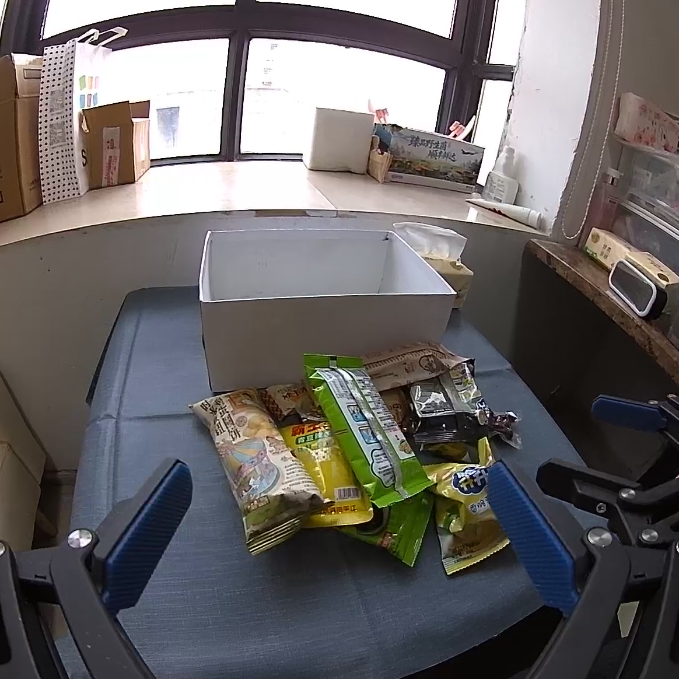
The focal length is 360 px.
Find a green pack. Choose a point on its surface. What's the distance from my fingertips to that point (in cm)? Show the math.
Where the fingertips would meet: at (341, 450), depth: about 13.1 cm
Green pack: at (369, 436), depth: about 29.7 cm
Forward = object depth - fingertip depth = 29.7 - 13.1 = 16.6 cm
Right of the fingertips: about 2.3 cm
Down from the fingertips: about 3.2 cm
Distance = sqrt(forward^2 + right^2 + down^2) = sqrt(16.6^2 + 2.3^2 + 3.2^2) = 17.1 cm
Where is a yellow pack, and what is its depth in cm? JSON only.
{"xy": [311, 441], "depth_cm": 33.0}
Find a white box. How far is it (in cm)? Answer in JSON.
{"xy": [311, 310], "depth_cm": 36.3}
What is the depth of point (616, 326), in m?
1.01
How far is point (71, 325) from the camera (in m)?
0.54
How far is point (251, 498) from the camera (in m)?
0.25
